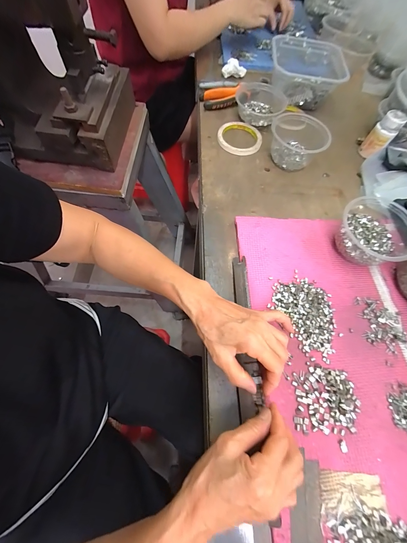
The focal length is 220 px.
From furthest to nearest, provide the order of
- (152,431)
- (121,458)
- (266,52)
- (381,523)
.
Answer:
(152,431) > (266,52) > (121,458) > (381,523)

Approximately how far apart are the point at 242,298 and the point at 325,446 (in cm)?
20.4

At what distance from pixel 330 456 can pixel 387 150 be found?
0.591m

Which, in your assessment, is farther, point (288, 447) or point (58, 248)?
point (58, 248)

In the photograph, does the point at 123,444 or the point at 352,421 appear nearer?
the point at 352,421

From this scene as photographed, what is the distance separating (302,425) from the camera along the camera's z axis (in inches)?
10.88

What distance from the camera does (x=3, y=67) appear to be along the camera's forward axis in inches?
14.62

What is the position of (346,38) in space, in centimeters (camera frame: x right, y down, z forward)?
(42.1, -68.6, 66.1)

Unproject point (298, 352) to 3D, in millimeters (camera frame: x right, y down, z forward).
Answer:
(134, 113, 315)

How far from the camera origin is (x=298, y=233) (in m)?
0.399

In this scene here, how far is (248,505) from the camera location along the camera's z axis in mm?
189

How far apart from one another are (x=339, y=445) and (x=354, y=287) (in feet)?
0.728

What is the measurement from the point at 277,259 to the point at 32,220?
33.3cm

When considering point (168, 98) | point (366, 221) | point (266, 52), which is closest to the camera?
point (366, 221)

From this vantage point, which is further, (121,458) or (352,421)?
(121,458)

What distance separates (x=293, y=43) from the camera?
1.840 ft

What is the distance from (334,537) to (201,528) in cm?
15.9

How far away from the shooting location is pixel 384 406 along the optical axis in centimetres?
29.3

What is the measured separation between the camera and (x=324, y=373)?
302 mm

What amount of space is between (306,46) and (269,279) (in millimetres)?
639

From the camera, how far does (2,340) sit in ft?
0.638

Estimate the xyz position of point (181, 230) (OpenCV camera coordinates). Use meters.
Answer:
(-0.103, -0.191, 1.043)

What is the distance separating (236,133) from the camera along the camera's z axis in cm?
51.1
